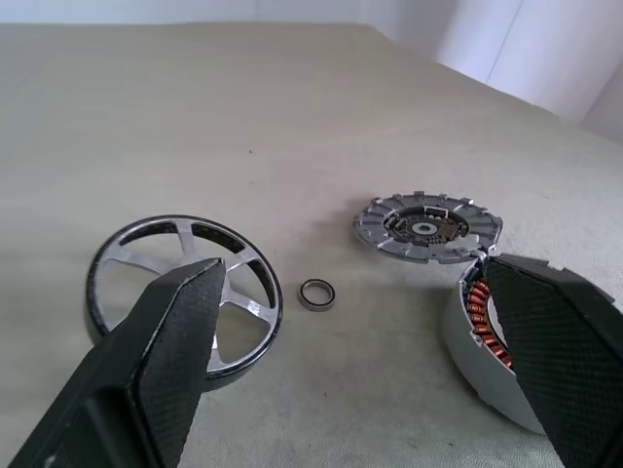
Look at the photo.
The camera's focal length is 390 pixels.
(1) Quick sanity check: pixel 314,266 more than 0.29 m out from the camera? (Y/N)
Solution: N
(2) Pixel 601,307 or pixel 508,197, farther from camera?
Solution: pixel 508,197
(3) I need to know: is pixel 495,286 over 0.24 m from the camera? (Y/N)
Solution: N
